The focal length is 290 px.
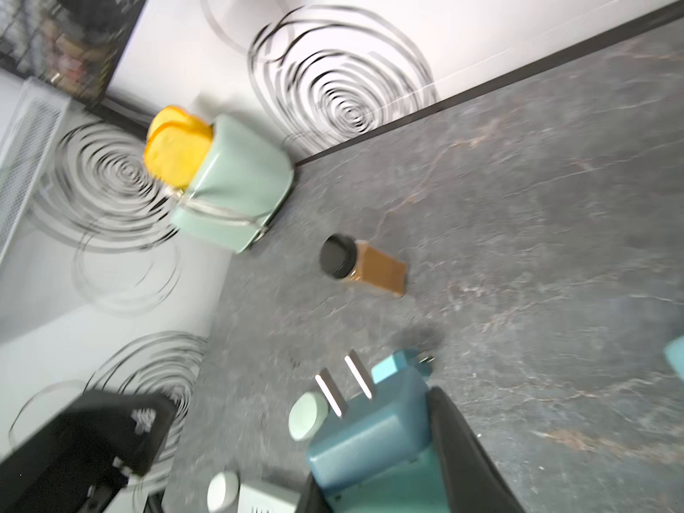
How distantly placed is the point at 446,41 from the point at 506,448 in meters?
0.450

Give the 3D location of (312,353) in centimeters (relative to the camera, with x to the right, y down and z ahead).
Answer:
(-4.1, 13.3, 42.8)

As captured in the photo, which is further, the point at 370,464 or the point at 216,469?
the point at 216,469

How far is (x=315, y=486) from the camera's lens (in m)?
0.088

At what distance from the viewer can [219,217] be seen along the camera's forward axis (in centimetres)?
59.8

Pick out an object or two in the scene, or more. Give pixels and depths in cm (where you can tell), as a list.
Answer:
- blue plug adapter [367,426]: 8.3 cm
- black lid [339,257]

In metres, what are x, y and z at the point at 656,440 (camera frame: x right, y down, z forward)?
(0.237, 0.129, 0.199)

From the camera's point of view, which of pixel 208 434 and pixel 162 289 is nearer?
pixel 208 434

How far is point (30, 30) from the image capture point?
48.9cm

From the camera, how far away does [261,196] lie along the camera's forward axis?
0.607 m

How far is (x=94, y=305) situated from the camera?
2.025ft

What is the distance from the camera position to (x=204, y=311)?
0.781 metres

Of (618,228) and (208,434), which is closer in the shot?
(618,228)

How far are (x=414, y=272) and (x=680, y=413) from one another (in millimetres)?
248

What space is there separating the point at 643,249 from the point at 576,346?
4.56 inches

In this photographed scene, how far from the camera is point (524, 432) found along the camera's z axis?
0.231 m

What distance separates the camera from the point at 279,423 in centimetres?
43.5

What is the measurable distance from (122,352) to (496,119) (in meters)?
0.822
